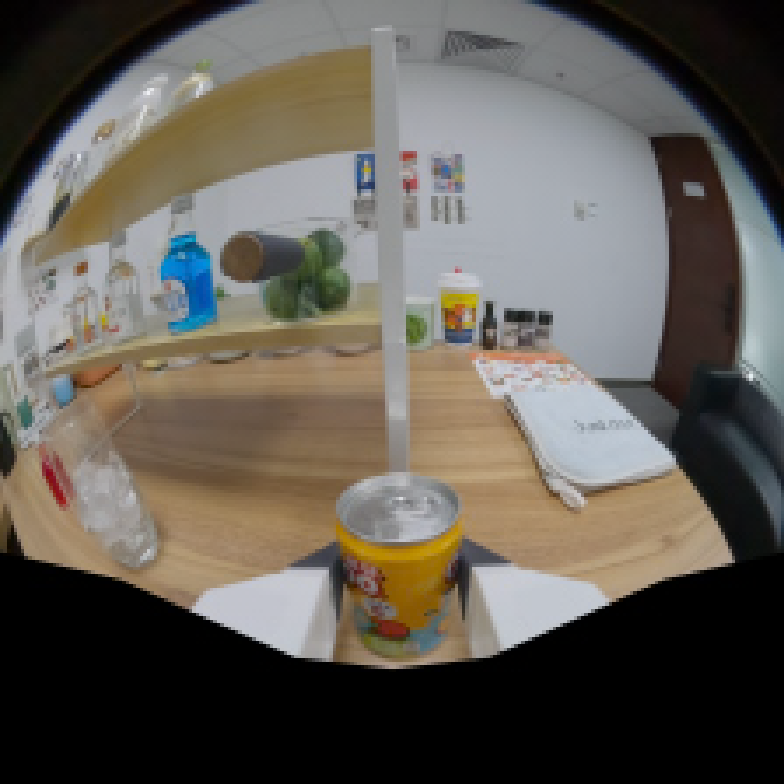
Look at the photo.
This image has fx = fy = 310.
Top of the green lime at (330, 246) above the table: 21 cm
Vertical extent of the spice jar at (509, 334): 7 cm
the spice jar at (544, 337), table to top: 8 cm
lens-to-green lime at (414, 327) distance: 58 cm
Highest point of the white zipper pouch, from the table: 2 cm
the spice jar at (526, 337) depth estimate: 58 cm
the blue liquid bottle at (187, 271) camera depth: 15 cm
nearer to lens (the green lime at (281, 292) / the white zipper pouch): the green lime
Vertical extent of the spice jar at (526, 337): 7 cm
